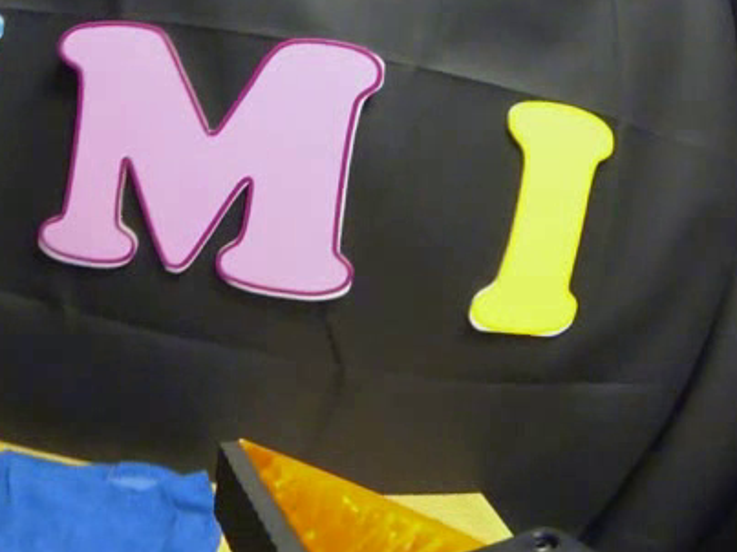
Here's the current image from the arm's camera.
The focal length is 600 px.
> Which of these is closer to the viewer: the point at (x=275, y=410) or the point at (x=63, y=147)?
the point at (x=63, y=147)
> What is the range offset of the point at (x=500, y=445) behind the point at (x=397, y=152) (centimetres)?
14.4 centimetres
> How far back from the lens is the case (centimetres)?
I can't find the case in this picture.
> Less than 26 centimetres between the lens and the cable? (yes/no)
This image doesn't seem to have a cable in it.
